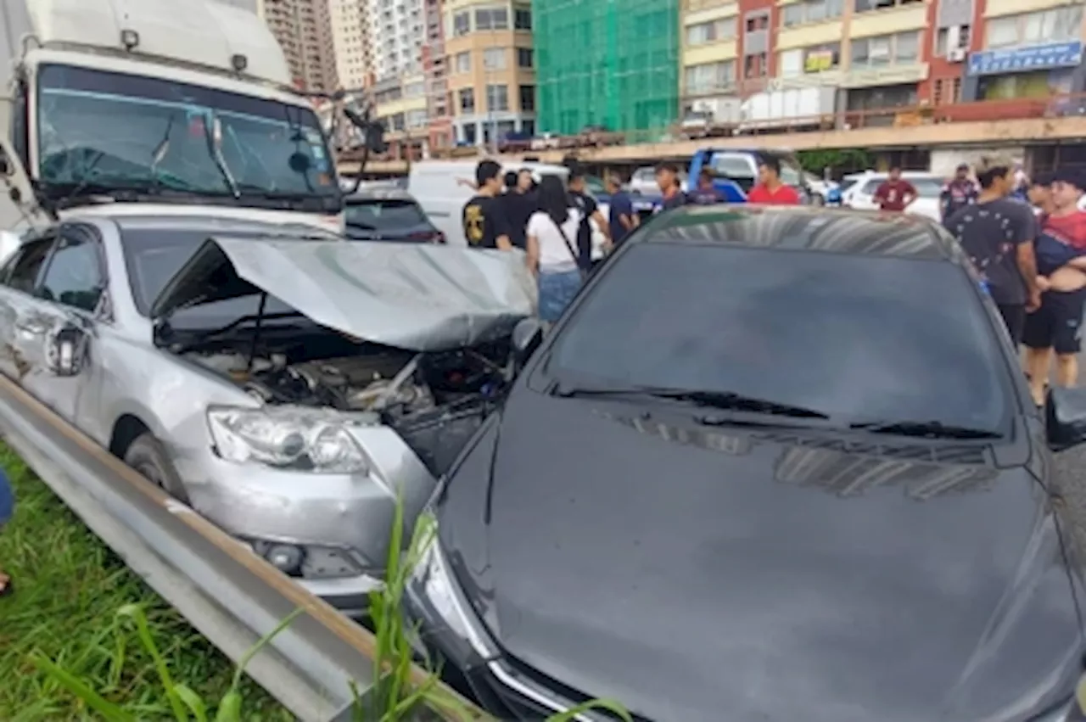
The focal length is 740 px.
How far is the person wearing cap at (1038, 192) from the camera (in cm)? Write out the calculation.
Opposite edges: (1039, 175), (1038, 215)
Actual size ≈ 27.8 cm
Apparent size = √((1039 − 1038)² + (215 − 175)²) = 40 px
Depth = focal length × actual size / apparent size = 740 × 27.8 / 40 = 514.3 cm
